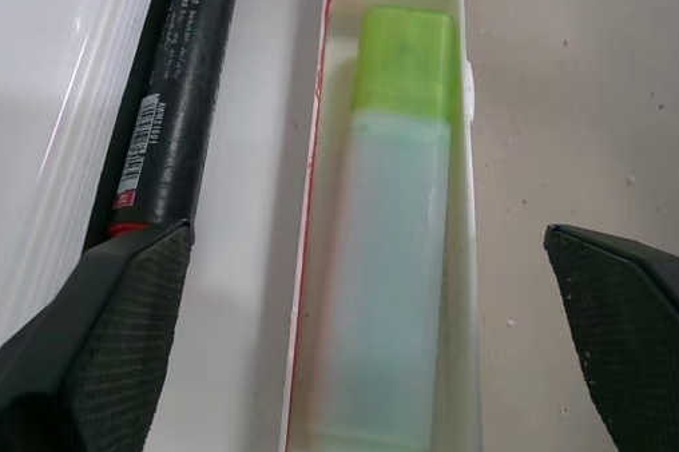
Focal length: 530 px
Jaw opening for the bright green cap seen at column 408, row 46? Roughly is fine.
Maybe 1 in.

